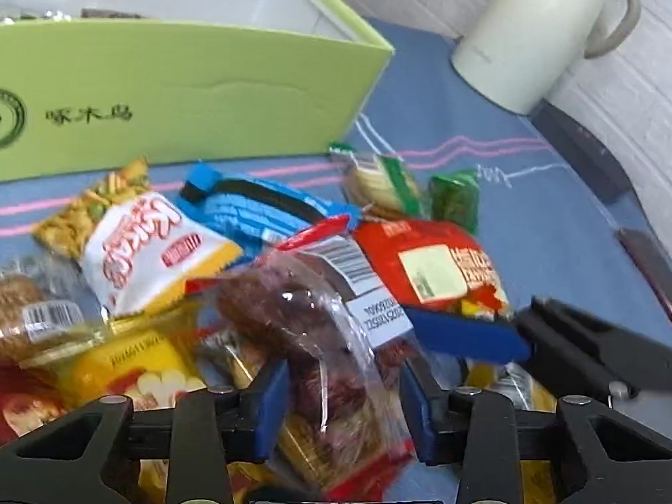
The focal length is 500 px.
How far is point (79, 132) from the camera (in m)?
0.215
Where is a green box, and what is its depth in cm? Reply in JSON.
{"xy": [242, 60], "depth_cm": 23.8}
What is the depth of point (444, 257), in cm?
27.8
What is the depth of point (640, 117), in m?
0.550
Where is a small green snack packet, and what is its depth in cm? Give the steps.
Pixel: (452, 191)
Endpoints: (429, 202), (478, 202)
Apparent size = 478 - 429 = 49 px
True size ≈ 3.5 cm
Depth = focal length · true size / apparent size = 500 · 3.5 / 49 = 35.7 cm
